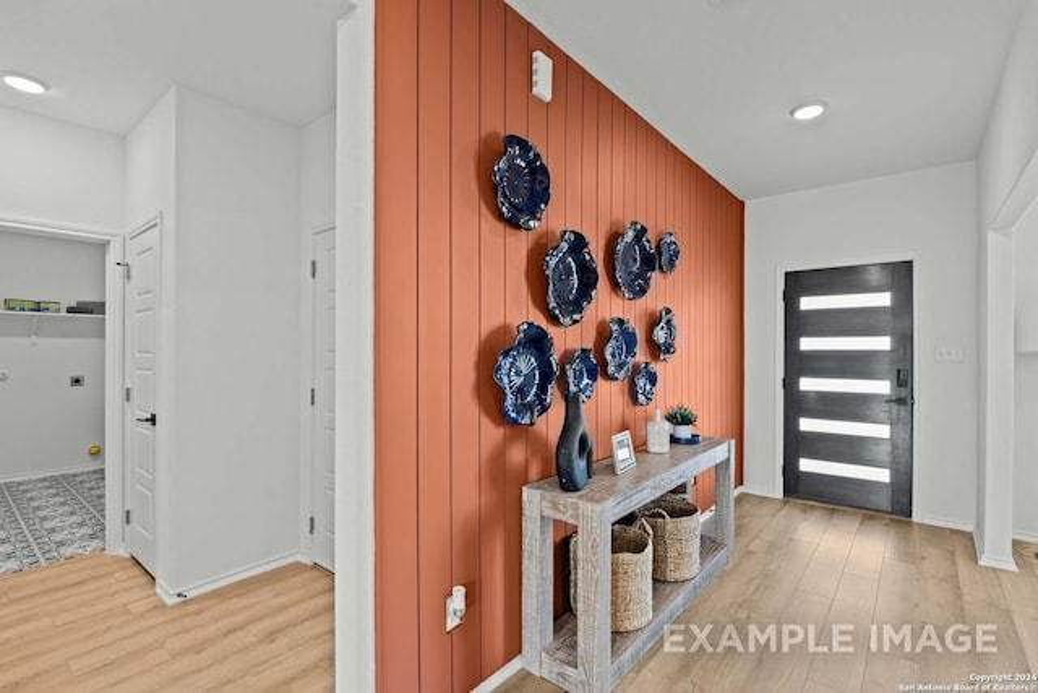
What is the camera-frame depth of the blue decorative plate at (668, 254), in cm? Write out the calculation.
Edges: (668, 230), (668, 273)
Actual size parallel to the image plane ≈ 26.7 cm
Size in pixels = 273 - 230 = 43 px
Focal length ≈ 500 px
Distance from the camera = focal length × actual size / size in pixels = 500 × 26.7 / 43 = 310.5 cm
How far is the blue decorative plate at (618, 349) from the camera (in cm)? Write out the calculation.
Edges: (625, 318), (613, 380)
Actual size parallel to the image plane ≈ 32.5 cm
Size in pixels = √((625 - 613)² + (380 - 318)²) = 63 px
Distance from the camera = focal length × actual size / size in pixels = 500 × 32.5 / 63 = 257.9 cm
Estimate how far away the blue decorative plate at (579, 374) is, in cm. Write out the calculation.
Edges: (583, 347), (583, 401)
Actual size parallel to the image plane ≈ 23.9 cm
Size in pixels = 401 - 347 = 54 px
Distance from the camera = focal length × actual size / size in pixels = 500 × 23.9 / 54 = 221.3 cm
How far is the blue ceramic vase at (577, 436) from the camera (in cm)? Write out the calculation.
Edges: (573, 391), (573, 492)
Actual size parallel to the image plane ≈ 38.0 cm
Size in pixels = 492 - 391 = 101 px
Distance from the camera = focal length × actual size / size in pixels = 500 × 38.0 / 101 = 188.1 cm
